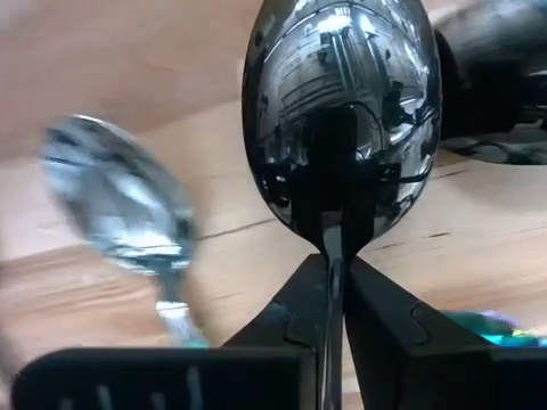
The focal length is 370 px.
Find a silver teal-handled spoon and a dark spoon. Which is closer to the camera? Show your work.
Silver teal-handled spoon: pixel (122, 198), depth ≈ 10.9 cm
Dark spoon: pixel (342, 79), depth ≈ 7.8 cm
Comparison: 7.8 < 10.9
Answer: dark spoon
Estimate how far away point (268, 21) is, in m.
0.080
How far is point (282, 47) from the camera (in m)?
0.079
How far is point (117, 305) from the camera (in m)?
0.140
